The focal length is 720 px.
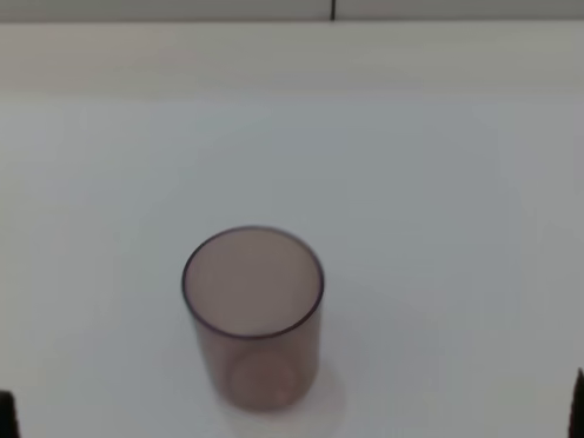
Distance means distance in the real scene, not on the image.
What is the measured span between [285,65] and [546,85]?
22.1 cm

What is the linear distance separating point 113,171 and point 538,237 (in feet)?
0.995

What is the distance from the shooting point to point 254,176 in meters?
0.526

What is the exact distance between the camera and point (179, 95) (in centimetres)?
60.3

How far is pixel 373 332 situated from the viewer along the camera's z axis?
427mm

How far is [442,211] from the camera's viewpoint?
49.9 centimetres

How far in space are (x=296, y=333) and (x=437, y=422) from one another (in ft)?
0.401

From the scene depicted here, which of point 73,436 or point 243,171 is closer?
point 73,436

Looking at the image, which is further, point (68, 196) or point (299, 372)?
point (68, 196)

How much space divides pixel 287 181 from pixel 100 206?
13.4 centimetres

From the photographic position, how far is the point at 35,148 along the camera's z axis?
21.72 inches

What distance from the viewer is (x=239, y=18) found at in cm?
70.6

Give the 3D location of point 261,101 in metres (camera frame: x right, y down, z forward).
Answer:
(-0.025, -0.097, 0.595)

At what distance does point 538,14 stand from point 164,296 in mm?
472

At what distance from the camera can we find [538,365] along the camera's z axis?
41.3 centimetres

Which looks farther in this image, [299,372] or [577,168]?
[577,168]

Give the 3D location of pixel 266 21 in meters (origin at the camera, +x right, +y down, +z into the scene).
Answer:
(-0.025, -0.191, 0.701)

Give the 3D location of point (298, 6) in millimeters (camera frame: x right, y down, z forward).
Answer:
(6, -204, 696)

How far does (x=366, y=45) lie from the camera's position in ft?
2.169

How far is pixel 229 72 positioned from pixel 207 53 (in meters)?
0.039

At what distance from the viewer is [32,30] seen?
2.247ft
